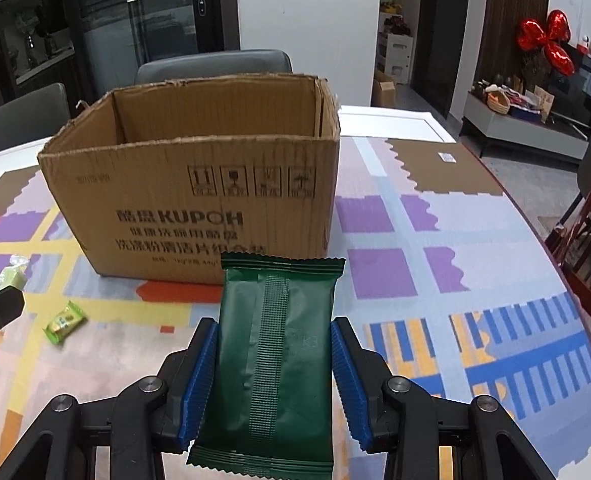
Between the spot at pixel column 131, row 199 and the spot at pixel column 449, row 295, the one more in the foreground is the spot at pixel column 131, row 199.
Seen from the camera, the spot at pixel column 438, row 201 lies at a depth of 388 mm.
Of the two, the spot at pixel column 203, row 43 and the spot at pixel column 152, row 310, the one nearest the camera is the spot at pixel column 152, row 310.
